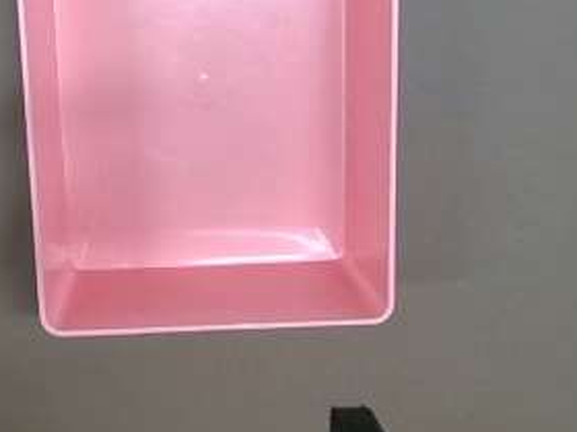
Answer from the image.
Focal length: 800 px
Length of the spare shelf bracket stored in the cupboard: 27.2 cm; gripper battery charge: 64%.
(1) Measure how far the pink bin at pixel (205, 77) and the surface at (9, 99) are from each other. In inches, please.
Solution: Straight line: 6.0 inches.
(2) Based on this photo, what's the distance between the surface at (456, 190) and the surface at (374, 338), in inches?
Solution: About 5.5 inches, straight-line.
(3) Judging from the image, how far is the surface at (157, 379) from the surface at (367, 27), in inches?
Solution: I'd say 13.1 inches.
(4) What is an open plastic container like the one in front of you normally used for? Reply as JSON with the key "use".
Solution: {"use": "holding or storing items"}
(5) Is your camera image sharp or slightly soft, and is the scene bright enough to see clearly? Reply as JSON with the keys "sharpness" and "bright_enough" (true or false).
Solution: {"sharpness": "slightly soft", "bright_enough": true}
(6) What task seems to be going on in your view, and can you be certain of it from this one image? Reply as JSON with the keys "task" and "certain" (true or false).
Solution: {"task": "possibly placing something into or picking something from a container", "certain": false}
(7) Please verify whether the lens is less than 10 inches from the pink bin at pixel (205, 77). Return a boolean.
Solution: false
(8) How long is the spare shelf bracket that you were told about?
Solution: The spare shelf bracket is 27.2 cm long.
